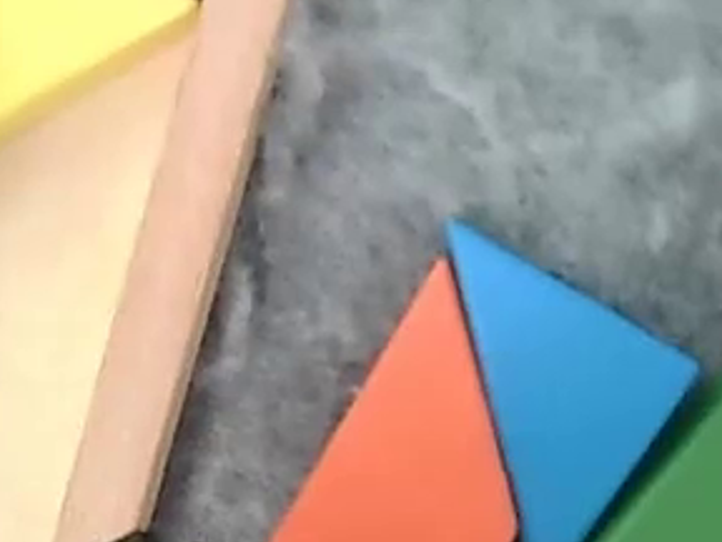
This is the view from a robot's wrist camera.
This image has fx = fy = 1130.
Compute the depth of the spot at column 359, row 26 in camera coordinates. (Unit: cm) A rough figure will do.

15 centimeters

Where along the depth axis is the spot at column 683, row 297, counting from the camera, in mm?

146 millimeters

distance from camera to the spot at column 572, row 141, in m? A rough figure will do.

0.15 meters

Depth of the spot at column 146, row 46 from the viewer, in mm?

142 millimeters

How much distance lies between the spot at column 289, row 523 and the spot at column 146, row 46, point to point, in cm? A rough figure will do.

6 centimeters

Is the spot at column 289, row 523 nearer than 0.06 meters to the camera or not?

No

